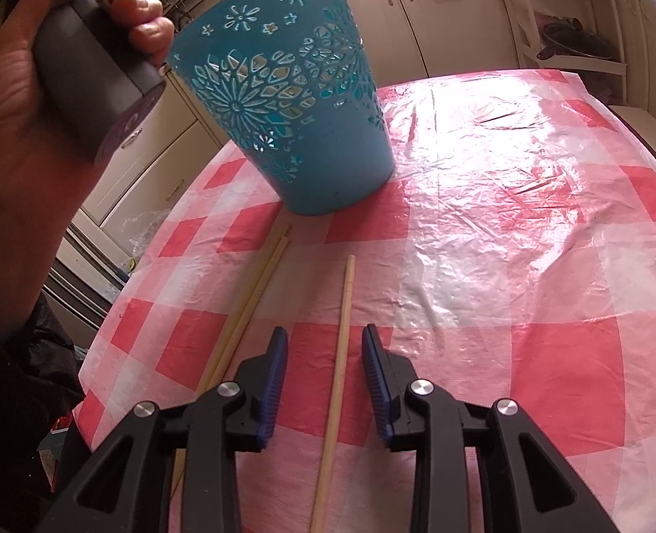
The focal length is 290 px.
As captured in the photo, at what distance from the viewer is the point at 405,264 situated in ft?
0.491

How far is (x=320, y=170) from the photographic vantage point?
0.179m

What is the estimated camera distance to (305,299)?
0.164 meters

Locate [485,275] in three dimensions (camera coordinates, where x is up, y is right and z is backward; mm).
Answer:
(-4, 77, -123)

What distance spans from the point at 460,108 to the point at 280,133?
0.620ft

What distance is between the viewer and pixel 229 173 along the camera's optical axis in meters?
0.343

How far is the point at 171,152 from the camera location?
1128 mm

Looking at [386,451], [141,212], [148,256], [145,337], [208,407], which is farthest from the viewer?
[141,212]

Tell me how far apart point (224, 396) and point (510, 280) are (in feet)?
0.417

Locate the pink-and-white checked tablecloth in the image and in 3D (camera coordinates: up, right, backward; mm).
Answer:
(510,258), at (4, 91, -122)

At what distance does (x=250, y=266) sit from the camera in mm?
204

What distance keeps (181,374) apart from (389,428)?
0.154 metres

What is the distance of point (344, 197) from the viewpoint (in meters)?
0.196

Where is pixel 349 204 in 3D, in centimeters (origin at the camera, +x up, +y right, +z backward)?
(4.5, 1.5, -20.0)

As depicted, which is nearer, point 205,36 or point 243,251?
point 205,36

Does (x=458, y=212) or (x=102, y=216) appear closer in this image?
(x=458, y=212)

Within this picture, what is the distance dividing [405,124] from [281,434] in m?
0.271

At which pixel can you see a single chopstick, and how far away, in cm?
(338, 372), 12.4 cm

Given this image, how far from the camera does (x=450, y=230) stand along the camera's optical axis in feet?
0.493
